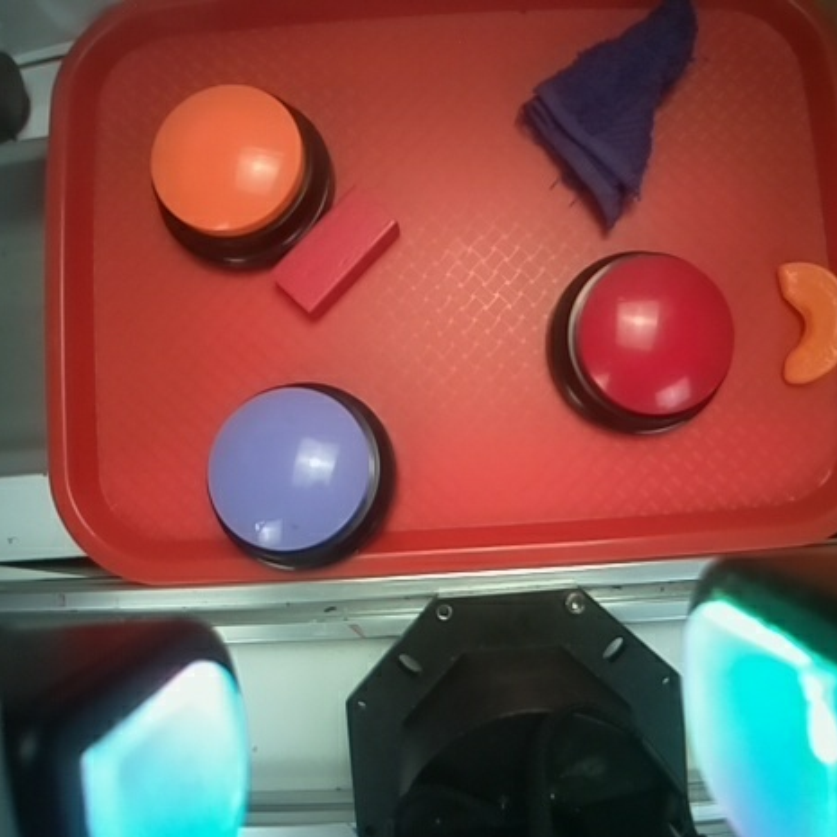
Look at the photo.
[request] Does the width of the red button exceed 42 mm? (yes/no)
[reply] Yes.
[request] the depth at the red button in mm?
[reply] From the lens, the red button is about 262 mm away.
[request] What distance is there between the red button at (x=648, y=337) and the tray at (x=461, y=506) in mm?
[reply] Measured in 3D, the distance from the red button to the tray is 118 mm.
